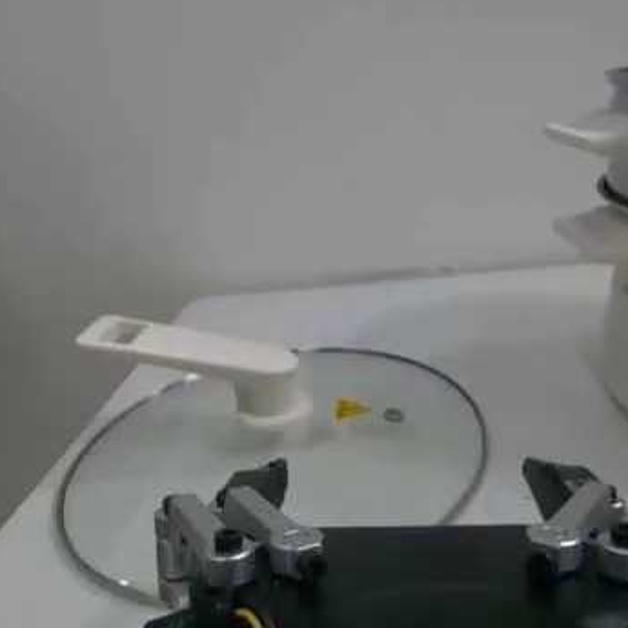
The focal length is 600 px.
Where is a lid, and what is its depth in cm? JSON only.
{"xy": [384, 446], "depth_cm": 39.9}
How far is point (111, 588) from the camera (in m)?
0.307
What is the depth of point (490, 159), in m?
0.673
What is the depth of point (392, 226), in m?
0.706
